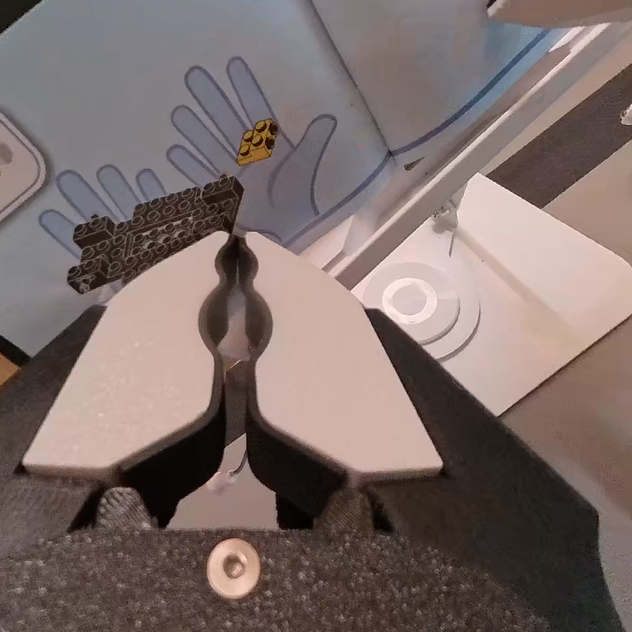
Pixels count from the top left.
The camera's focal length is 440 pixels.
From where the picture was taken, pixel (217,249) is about 111 mm away.
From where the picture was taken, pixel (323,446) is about 70 mm away.
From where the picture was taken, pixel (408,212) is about 152 mm away.
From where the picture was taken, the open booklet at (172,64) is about 105 mm away.
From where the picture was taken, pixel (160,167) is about 115 mm away.
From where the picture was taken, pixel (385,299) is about 320 mm away.
